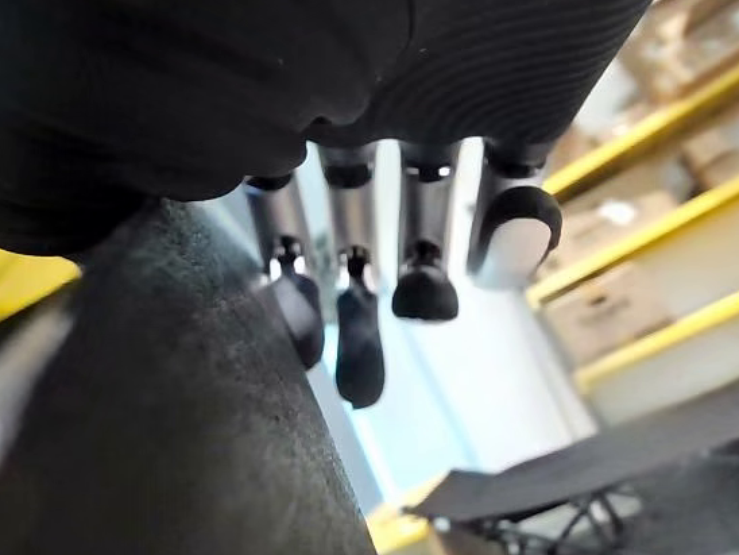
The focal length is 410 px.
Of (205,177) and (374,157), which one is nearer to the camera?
(205,177)

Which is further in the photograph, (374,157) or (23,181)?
(374,157)

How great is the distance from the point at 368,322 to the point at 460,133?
2.68 inches

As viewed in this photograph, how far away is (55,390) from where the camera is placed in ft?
0.179

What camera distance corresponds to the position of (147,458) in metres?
0.058

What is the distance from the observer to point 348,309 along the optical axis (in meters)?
0.122

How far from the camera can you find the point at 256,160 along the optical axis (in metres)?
0.068

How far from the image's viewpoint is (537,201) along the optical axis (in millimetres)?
106

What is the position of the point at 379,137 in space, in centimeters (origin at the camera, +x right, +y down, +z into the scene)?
(0.2, -3.0, 8.9)

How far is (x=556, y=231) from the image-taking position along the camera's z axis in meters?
0.115

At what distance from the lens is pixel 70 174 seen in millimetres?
61

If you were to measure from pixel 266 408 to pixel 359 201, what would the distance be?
0.069m

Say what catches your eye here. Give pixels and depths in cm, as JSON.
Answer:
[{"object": "dark textured shell", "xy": [147, 435], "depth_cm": 5.9}]

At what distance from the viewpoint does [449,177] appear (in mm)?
110

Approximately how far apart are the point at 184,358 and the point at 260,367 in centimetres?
1.4

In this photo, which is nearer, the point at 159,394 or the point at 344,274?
the point at 159,394

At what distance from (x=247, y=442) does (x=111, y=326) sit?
0.030 m

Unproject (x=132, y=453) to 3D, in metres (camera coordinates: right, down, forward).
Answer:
(-0.035, 0.026, 0.057)
